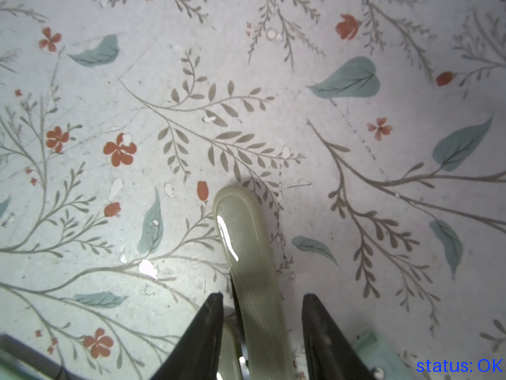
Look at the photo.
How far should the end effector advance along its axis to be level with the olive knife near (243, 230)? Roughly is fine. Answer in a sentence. Measured along the approach axis, the fingertips are short of the olive knife near (243, 230) by 2 centimeters.
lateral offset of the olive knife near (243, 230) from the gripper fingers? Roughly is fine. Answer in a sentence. For the fingers to line up with the olive knife near (243, 230), the hand should shift 1 centimeter left.
